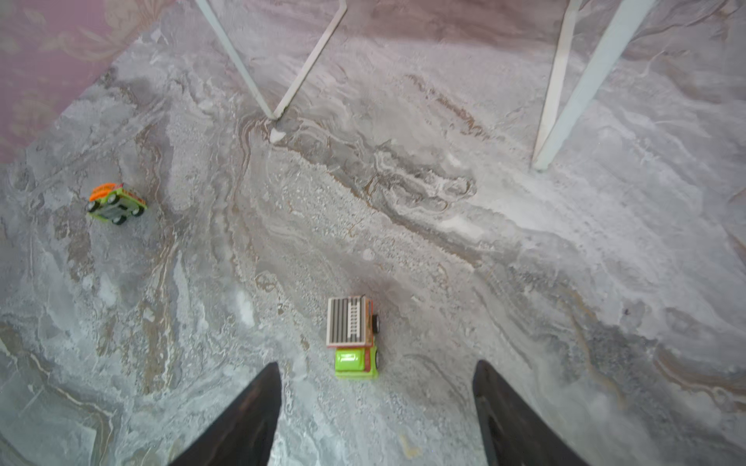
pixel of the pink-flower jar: not found
